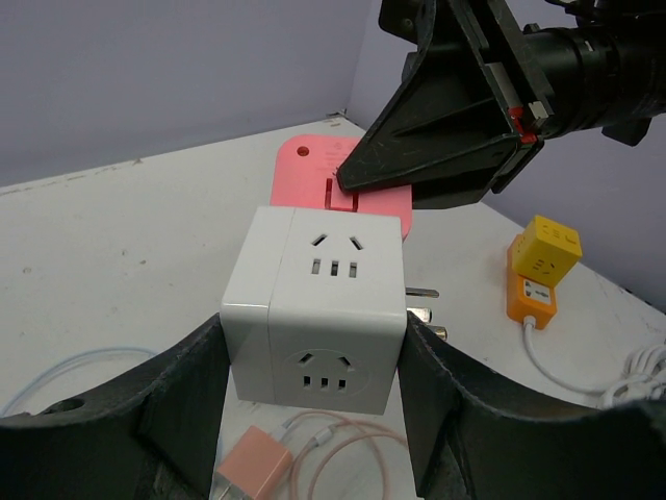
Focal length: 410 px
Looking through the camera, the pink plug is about 19.3 cm away.
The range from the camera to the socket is 12.6 cm.
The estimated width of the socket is 5.7 cm.
